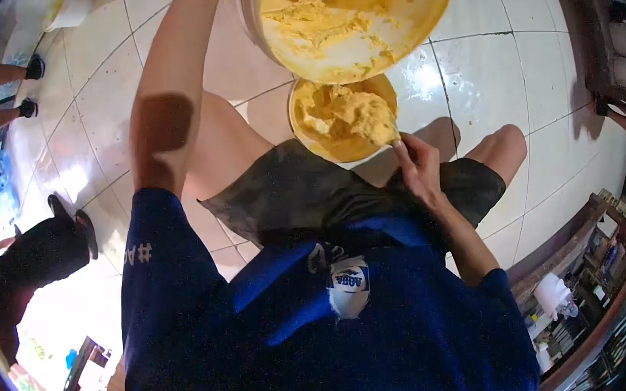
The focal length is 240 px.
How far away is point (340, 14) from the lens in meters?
0.378

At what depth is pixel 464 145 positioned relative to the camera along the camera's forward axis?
63.8cm

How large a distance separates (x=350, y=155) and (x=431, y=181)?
8.50 inches

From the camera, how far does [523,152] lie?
392 millimetres

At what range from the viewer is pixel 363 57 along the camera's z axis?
35.0 centimetres

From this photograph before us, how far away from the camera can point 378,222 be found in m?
0.399

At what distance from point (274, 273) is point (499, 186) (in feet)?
1.640

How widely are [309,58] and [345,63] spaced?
62mm

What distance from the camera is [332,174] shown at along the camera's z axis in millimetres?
449

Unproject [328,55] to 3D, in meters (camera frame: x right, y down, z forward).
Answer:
(0.026, -0.239, 0.351)

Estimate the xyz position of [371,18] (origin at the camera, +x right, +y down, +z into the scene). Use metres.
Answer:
(0.113, -0.339, 0.346)

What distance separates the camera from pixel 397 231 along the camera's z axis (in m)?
0.394

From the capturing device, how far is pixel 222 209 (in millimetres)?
320

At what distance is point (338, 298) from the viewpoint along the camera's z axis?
22.6cm

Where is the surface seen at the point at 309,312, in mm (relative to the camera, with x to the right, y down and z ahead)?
(-3, 115, 209)
